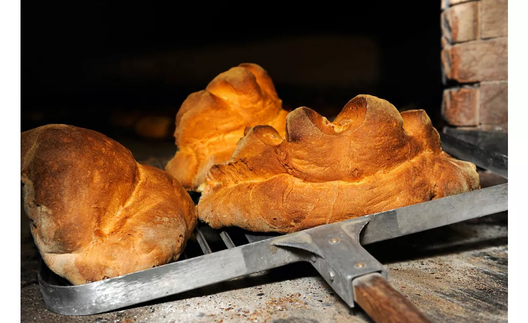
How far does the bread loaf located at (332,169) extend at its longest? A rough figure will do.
About 13 inches
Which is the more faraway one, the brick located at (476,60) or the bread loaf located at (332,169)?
The brick
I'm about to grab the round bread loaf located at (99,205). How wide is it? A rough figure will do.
About 9 inches
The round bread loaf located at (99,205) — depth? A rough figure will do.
About 33 inches
